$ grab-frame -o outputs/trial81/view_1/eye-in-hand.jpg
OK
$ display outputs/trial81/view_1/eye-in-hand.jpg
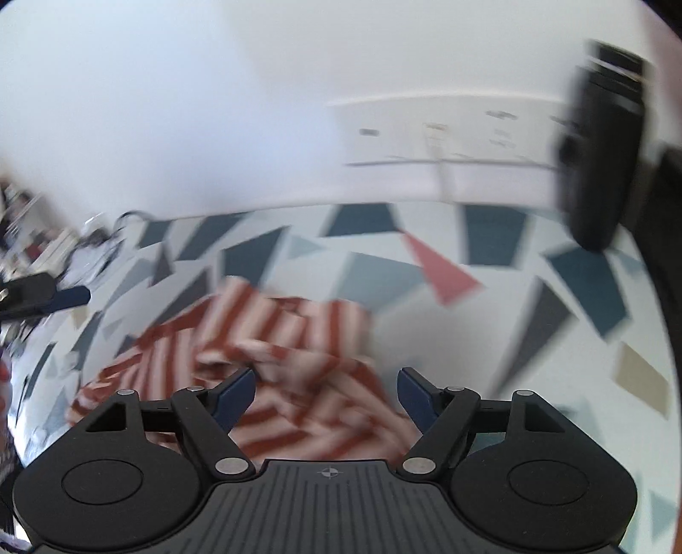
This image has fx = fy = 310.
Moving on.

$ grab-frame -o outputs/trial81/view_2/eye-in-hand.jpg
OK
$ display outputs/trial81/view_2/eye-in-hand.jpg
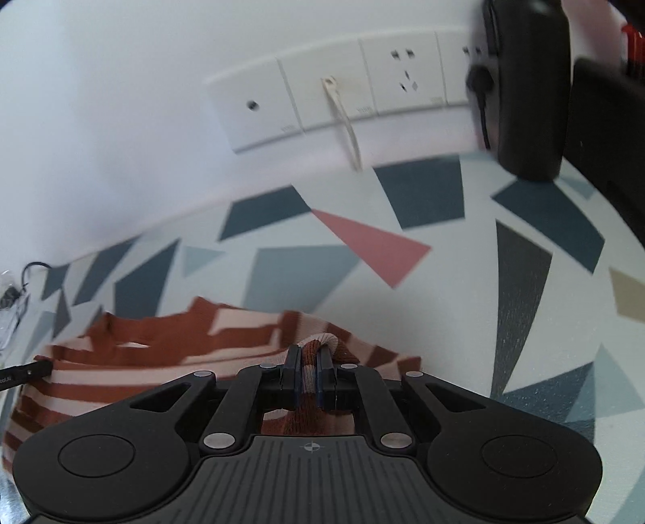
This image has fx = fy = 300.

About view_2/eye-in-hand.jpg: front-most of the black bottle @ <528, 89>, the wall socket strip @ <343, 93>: The black bottle.
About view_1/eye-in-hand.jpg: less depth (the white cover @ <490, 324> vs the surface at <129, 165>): The white cover @ <490, 324>.
